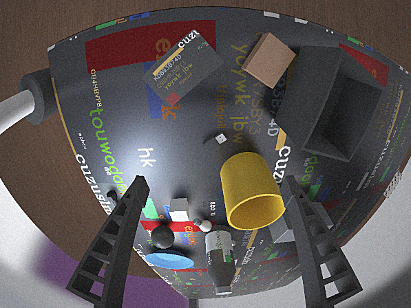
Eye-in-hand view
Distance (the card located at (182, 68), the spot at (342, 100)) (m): 0.234
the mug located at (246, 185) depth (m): 0.190
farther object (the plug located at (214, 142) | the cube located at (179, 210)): cube
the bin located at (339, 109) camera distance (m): 0.189
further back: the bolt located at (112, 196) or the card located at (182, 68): bolt
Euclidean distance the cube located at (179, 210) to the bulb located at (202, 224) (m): 0.074
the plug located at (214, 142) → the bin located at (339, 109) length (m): 0.200
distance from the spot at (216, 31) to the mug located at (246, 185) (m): 0.181
